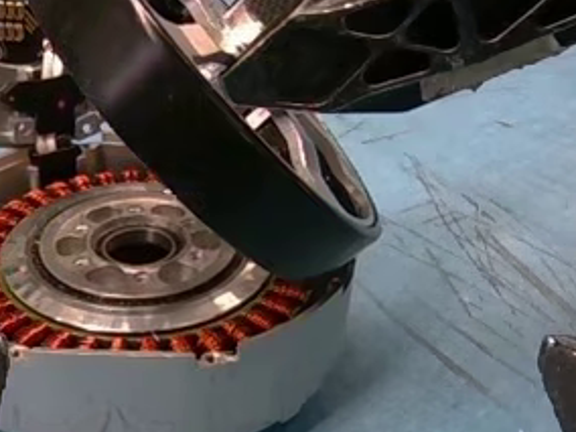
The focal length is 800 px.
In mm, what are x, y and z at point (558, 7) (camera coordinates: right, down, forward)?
(41, -32, 129)

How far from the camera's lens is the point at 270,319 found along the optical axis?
155 millimetres

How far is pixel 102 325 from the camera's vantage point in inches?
5.86

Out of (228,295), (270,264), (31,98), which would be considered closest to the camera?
(270,264)

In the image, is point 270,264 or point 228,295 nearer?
point 270,264

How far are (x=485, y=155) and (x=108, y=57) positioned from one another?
0.687 ft

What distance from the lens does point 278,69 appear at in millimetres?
128

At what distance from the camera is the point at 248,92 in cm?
13.0

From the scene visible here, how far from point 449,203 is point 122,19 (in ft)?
0.566

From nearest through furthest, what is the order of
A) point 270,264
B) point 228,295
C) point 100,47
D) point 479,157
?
point 100,47 → point 270,264 → point 228,295 → point 479,157

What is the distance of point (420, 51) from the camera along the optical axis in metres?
0.127

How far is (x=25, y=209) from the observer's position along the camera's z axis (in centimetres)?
18.7

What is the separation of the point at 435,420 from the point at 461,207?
101mm

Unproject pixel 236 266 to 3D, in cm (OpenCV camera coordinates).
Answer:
(-1.1, 1.1, 16.8)

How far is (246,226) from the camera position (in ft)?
0.412

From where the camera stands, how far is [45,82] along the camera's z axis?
0.195 m

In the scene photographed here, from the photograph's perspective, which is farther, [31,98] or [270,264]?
[31,98]

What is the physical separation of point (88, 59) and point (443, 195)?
6.87 inches

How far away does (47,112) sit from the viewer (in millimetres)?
197

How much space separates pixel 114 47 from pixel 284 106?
3.4 centimetres

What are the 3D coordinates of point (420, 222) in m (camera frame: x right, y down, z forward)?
(0.040, 0.003, 0.253)

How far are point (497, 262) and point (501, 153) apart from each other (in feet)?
0.252

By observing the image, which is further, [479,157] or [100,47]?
[479,157]
